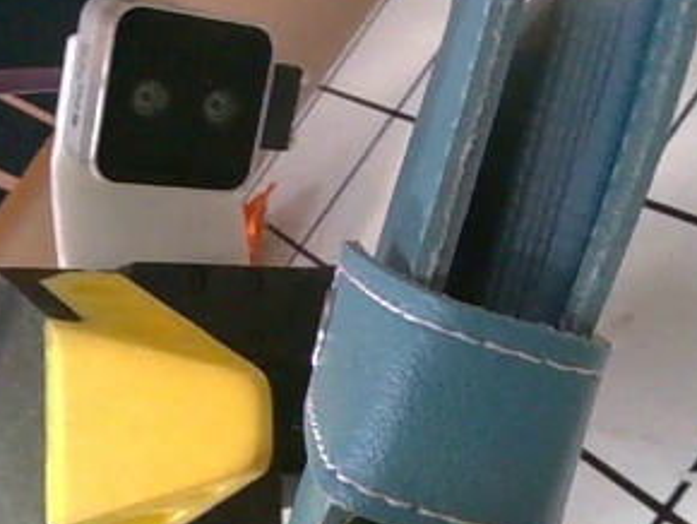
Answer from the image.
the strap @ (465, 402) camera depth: 0.087 m
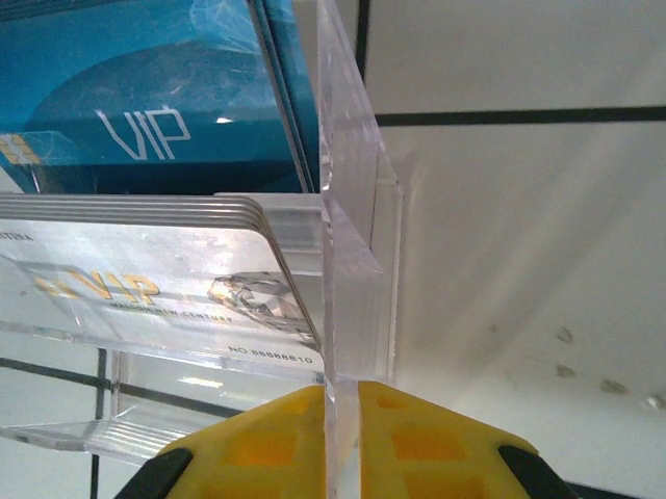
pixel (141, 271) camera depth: 0.088 m
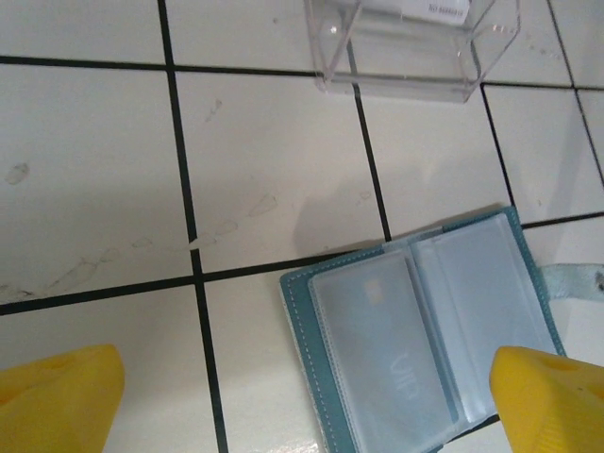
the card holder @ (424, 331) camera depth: 0.185 m
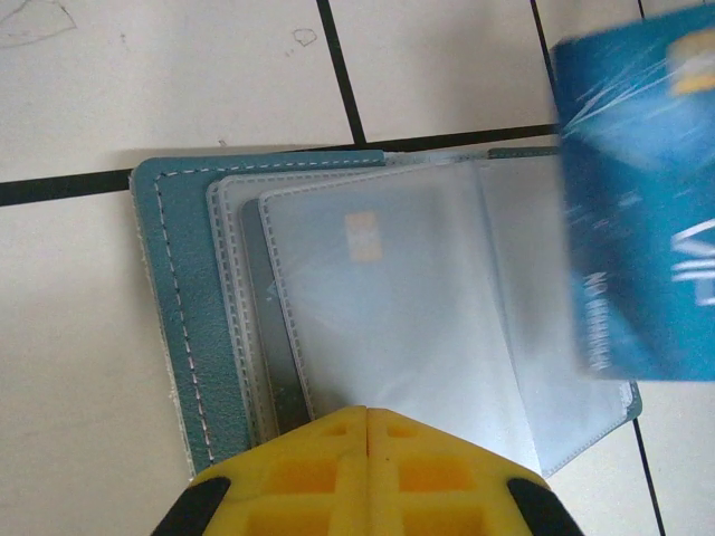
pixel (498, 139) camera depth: 0.147 m
